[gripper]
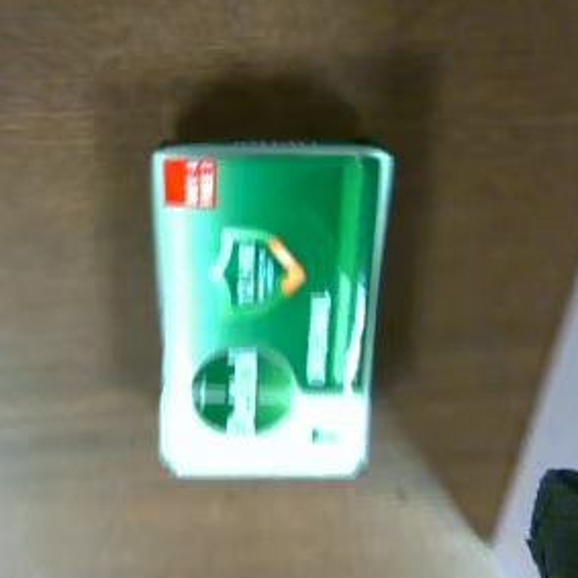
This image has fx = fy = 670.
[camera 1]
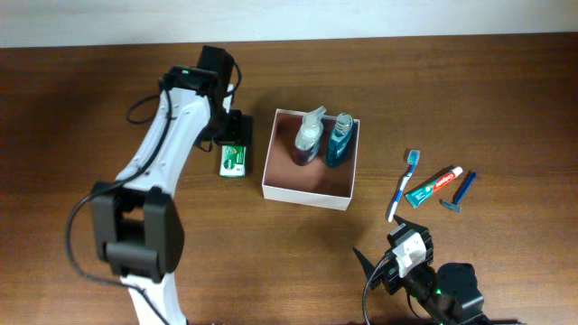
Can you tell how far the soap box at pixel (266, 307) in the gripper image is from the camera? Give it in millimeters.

Roughly 163 mm

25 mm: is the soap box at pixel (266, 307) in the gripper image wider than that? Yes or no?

Yes

